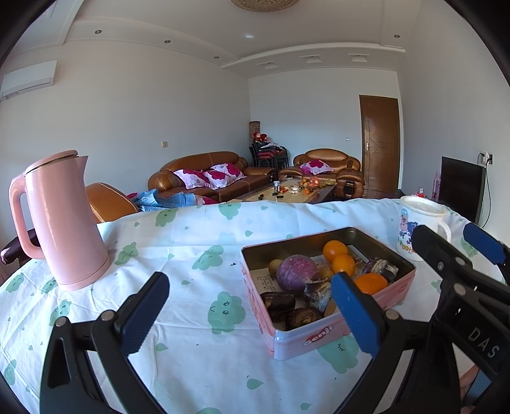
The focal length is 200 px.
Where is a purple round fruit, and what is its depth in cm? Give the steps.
Position in the image: (296, 273)
Edge pixels: (282, 260), (307, 284)
Apparent size = √((307 - 282)² + (284 - 260)²) = 35 px
Real size ≈ 4.0 cm
Distance = focal length × real size / apparent size = 200 × 4.0 / 35 = 22.9 cm
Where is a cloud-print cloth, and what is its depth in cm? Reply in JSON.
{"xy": [204, 241], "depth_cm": 35.1}
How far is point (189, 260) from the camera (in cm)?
32.2
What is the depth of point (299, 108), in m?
3.786
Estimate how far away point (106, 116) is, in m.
1.718
